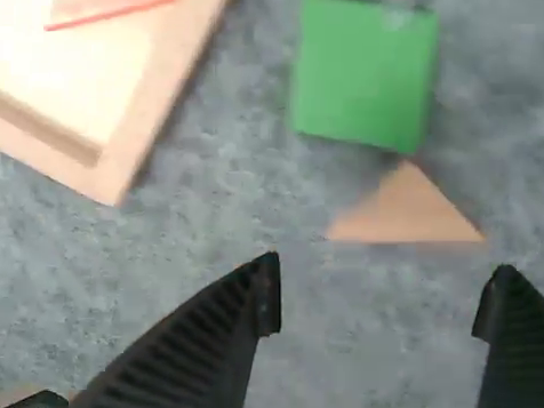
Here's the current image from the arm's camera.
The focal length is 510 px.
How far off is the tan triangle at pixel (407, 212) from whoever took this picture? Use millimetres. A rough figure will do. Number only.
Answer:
149
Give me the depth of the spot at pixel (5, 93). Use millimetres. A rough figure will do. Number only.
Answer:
153
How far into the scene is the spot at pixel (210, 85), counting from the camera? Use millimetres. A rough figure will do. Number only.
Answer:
147
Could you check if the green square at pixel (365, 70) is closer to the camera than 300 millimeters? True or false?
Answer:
True.
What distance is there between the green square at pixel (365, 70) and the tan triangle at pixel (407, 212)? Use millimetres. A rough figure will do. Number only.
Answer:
44
